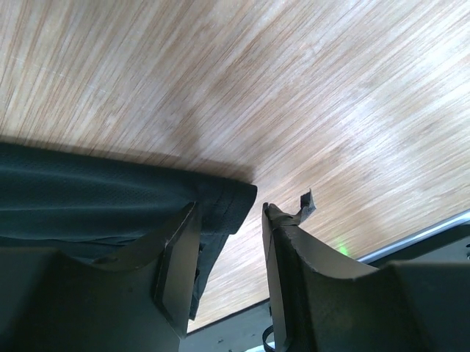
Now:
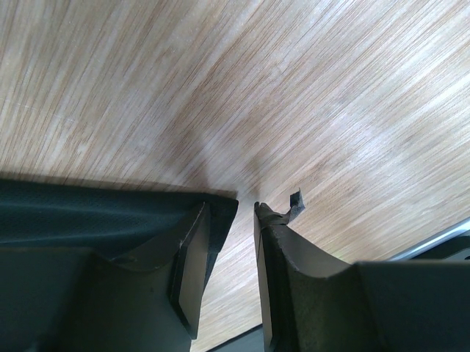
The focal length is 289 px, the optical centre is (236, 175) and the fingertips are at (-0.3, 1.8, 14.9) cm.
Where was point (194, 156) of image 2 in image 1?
[219, 133]
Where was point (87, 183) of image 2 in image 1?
[112, 155]
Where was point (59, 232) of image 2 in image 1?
[82, 202]
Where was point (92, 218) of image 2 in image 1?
[112, 191]
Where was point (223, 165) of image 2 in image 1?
[247, 143]
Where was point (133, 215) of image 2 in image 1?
[151, 190]
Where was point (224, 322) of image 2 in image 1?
[228, 297]
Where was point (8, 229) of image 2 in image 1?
[33, 197]
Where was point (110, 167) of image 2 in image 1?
[137, 140]
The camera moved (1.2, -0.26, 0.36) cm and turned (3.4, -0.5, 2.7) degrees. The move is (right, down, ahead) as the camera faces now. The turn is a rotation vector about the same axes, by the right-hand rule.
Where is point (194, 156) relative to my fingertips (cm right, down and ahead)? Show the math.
In image 1: (219, 133)
Lens distortion: small
Without the rotation = (219, 133) rotated by (-3.4, 0.5, -2.7) degrees = (220, 151)
Shift in x = 220 − 194 = 26 px
Pixels from centre = 220 − 236 = -16 px
Depth = (focal length × move right − pixels from centre × move ahead) / shift = (289 × 1.2 − (-16) × 0.36) / 26 = (346.8 − (-5.76)) / 26 = 352.56 / 26 = 13.6 cm
Right of the camera = (x − centre x) × depth / focal length = (194 − 236) × 13.6 / 289 = -2.0 cm
Down from the camera = (y − centre y) × depth / focal length = (156 − 175) × 13.6 / 289 = -0.9 cm
From the fingertips = (right, down, depth) − fingertips = (-2.0, -0.9, 13.6) − (-0.3, 1.8, 14.9) = (-1.7, -2.7, -1.3) cm
Is that point where the fingertips would close? no
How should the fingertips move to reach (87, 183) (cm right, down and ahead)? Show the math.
In image 1: (112, 155)
Lens distortion: small
Without the rotation = (112, 155) rotated by (-3.4, 0.5, -2.7) degrees = (115, 178)
Shift in x = 115 − 87 = 28 px
Pixels from centre = 115 − 236 = -121 px
Depth = (focal length × move right − pixels from centre × move ahead) / shift = (289 × 1.2 − (-121) × 0.36) / 28 = (346.8 − (-43.56)) / 28 = 390.36 / 28 = 13.9 cm
Right of the camera = (x − centre x) × depth / focal length = (87 − 236) × 13.9 / 289 = -7.2 cm
Down from the camera = (y − centre y) × depth / focal length = (183 − 175) × 13.9 / 289 = 0.4 cm
From the fingertips = (right, down, depth) − fingertips = (-7.2, 0.4, 13.9) − (-0.3, 1.8, 14.9) = (-6.9, -1.4, -1.0) cm
Is that point where the fingertips would close? no
